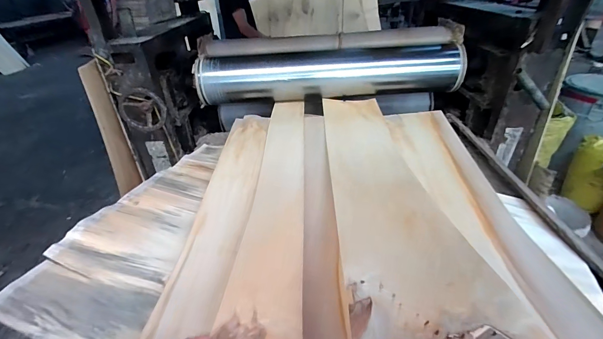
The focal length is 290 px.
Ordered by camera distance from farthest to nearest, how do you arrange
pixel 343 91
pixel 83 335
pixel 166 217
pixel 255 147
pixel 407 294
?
pixel 343 91 → pixel 255 147 → pixel 166 217 → pixel 83 335 → pixel 407 294

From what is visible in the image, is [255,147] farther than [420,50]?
No

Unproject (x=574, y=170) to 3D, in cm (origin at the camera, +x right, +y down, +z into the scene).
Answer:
(158.7, 0.4, 170.8)

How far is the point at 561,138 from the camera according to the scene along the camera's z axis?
1.309 m

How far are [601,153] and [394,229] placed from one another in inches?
66.52

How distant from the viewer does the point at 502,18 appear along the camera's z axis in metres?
1.063

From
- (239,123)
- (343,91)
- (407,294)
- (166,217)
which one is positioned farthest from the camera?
(343,91)

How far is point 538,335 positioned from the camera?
0.334m

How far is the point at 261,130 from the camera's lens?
1102 mm

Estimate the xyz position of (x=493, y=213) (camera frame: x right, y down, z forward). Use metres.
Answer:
(0.490, 0.111, 0.750)

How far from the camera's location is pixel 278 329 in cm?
46.9

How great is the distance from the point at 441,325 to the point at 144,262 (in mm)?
662

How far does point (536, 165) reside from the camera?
1189 millimetres

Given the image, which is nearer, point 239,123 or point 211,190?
point 211,190

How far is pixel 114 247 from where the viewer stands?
29.28 inches

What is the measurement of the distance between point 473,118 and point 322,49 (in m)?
0.729

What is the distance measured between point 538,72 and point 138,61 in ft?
4.546

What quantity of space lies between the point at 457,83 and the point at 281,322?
1156 millimetres

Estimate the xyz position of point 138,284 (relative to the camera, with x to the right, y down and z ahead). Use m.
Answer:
(-0.373, 0.265, 0.675)

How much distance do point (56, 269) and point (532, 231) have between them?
3.912 ft

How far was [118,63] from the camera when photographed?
3.293 ft

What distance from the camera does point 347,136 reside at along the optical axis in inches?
40.43

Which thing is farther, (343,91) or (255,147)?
(343,91)
